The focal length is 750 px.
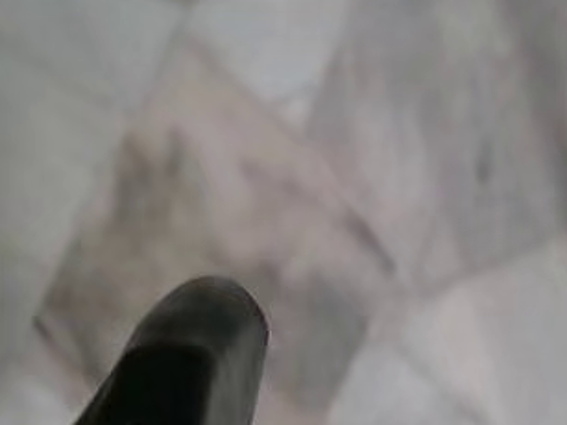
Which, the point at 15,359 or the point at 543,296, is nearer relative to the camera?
the point at 543,296

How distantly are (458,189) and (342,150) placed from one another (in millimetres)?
113

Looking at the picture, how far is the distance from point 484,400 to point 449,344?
0.179ft

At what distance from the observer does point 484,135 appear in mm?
657

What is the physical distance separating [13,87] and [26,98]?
2.1 centimetres

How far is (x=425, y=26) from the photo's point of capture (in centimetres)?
69.7

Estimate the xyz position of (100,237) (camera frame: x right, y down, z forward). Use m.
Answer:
(-0.182, 0.026, 0.753)

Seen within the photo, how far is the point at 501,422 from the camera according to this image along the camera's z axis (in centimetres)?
60.0

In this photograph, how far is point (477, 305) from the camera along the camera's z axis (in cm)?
62.6

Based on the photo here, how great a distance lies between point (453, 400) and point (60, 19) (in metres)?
0.573

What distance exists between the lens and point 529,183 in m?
0.637

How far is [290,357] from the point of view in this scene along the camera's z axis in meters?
0.659

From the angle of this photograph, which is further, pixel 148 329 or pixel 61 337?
pixel 61 337

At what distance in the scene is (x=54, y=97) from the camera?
0.816 metres

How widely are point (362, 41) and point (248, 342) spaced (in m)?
0.651

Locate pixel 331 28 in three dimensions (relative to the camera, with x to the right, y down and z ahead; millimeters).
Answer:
(47, -174, 727)

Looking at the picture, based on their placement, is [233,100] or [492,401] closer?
[492,401]

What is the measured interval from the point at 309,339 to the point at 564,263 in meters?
0.229

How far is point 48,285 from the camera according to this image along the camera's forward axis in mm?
759

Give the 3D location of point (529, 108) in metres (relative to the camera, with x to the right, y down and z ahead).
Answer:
(0.215, -0.090, 0.651)

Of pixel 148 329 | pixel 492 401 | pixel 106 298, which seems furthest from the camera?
pixel 106 298

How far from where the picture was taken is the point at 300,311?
0.666m

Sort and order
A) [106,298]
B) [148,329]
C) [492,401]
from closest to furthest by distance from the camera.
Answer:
[148,329]
[492,401]
[106,298]
